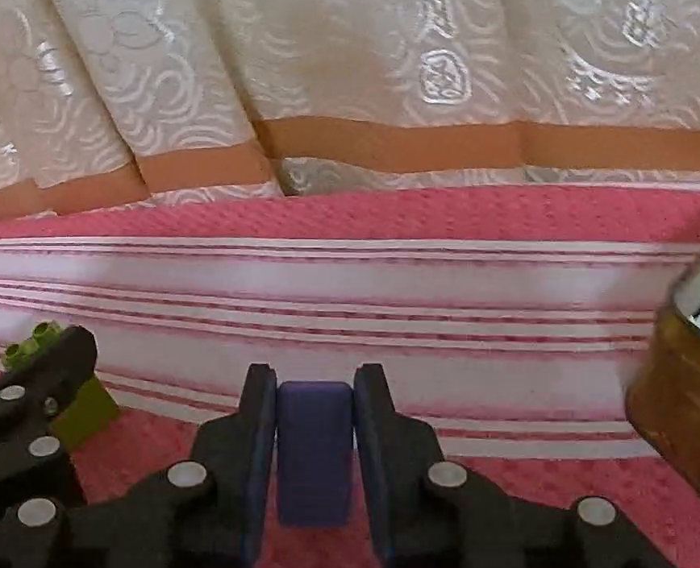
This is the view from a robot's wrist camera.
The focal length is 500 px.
Question: How far from the camera would you say the spot at (239, 260) is? (Unit: cm)
Answer: about 26.2 cm

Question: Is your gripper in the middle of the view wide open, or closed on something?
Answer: Closed on a block

Question: Report the depth value at the striped cloth located at (386, 277). (Unit: cm)
Answer: about 23.6 cm

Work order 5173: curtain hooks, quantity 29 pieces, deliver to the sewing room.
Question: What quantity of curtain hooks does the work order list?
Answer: 29 pieces

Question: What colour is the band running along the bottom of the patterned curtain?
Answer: The band is orange-brown.

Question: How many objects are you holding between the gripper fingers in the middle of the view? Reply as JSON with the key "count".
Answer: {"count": 1}

